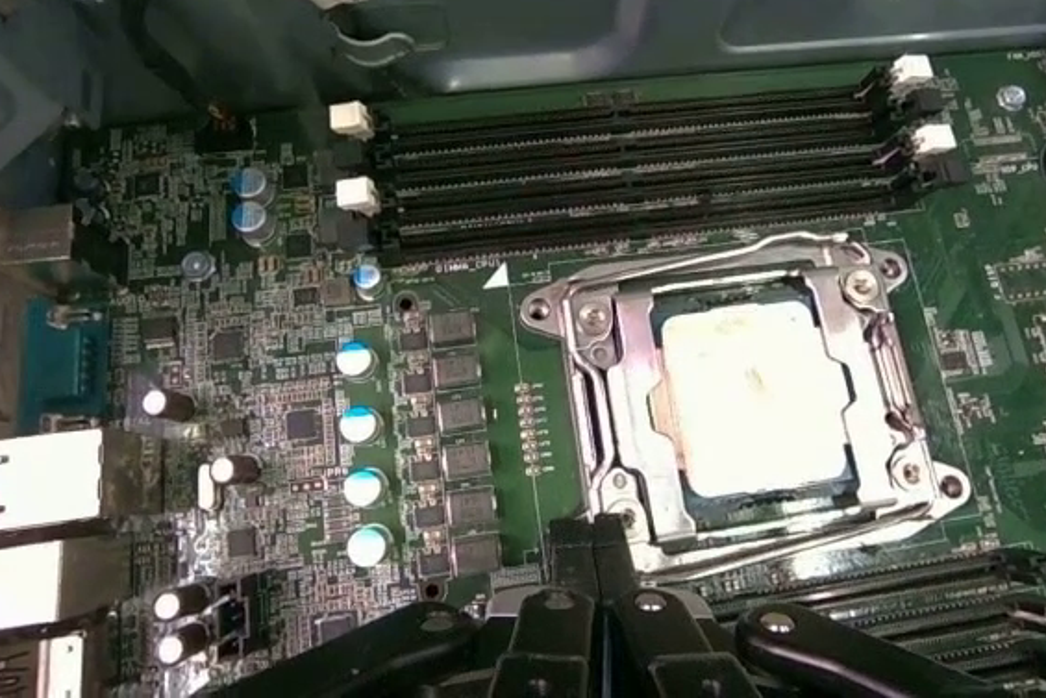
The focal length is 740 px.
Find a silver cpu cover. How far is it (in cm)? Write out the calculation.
Pixel: (737, 378)
Edge pixels: (575, 434), (905, 374)
Span in the image = √((905 - 575)² + (434 - 374)²) = 335 px
True span ≈ 8.3 cm
Distance = focal length · true span / span in the image = 740 · 8.3 / 335 = 18.3 cm
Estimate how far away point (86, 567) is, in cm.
14.1
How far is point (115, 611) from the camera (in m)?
0.15
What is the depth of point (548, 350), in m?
0.18
